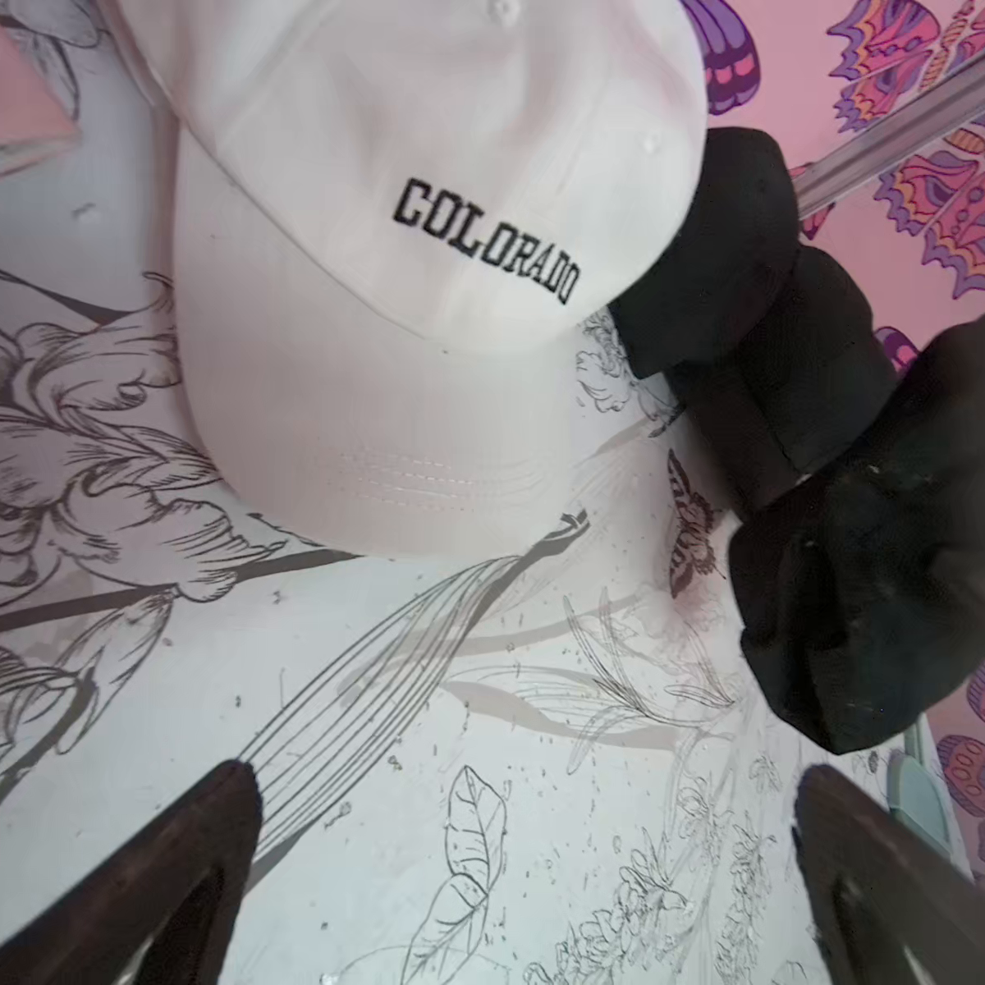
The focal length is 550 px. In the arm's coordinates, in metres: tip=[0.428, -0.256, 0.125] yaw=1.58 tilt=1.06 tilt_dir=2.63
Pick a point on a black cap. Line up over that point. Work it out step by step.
Black cap: pixel (689, 309)
Going straight down, the gripper lands at: (290, 763)
Gap right in the image ≈ 0.181 m
Gap up in the image ≈ 0.226 m
Image right, in the arm's axes = (cos(yaw), sin(yaw)) = (cos(1.58), sin(1.58)) = (-0.009, 1.000)
Image up, in the arm's axes = (-sin(yaw), cos(yaw)) = (-1.000, -0.009)
Move = gap right × image right + gap up × image up = 0.181 × (-0.009, 1.000) + 0.226 × (-1.000, -0.009) = (-0.228, 0.179) m
Goal = tip + move = (0.428, -0.256) + (-0.228, 0.179) = (0.200, -0.077) m
Length of the move = √((-0.228)² + 0.179²) = 0.290 m
Lined up before the move (within 0.02 m)? 0.290 ≥ 0.02, so no
